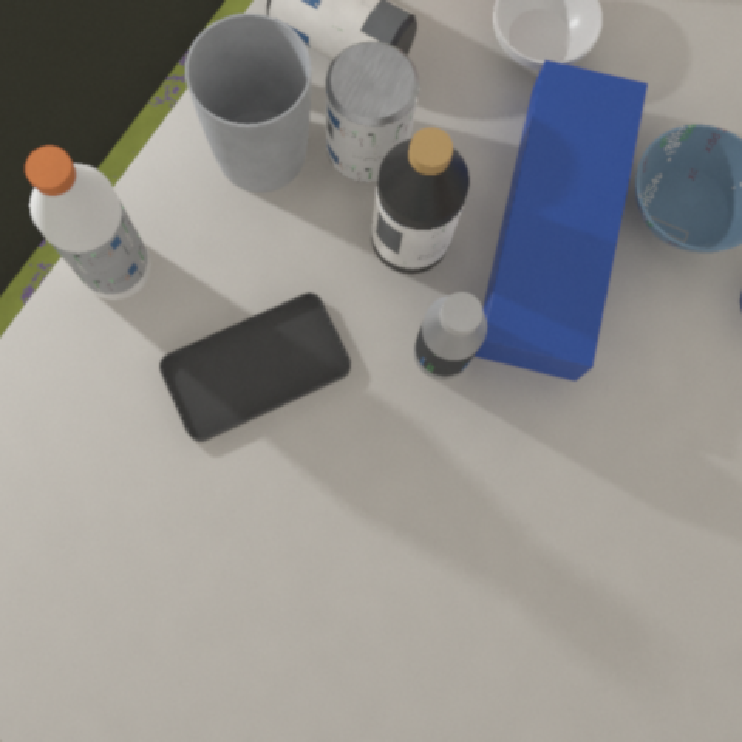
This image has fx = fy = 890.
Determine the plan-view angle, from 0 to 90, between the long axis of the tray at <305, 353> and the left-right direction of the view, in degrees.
26
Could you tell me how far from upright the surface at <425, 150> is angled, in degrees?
90
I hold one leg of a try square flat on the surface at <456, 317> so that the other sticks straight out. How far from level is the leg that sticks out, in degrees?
89
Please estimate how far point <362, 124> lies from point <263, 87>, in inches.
5.1
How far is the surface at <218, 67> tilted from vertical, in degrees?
3
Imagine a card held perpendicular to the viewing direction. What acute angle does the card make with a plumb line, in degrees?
77
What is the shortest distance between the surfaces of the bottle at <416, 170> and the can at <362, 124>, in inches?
0.9
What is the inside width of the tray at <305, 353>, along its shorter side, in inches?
3.0
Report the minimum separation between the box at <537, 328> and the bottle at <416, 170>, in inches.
1.6
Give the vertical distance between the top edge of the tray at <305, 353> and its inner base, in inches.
0.3
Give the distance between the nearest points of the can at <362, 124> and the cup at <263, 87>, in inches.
0.4
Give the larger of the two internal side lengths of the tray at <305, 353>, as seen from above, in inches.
5.7
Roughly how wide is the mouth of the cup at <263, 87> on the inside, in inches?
3.6
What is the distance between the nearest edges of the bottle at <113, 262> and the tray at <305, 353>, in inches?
2.5
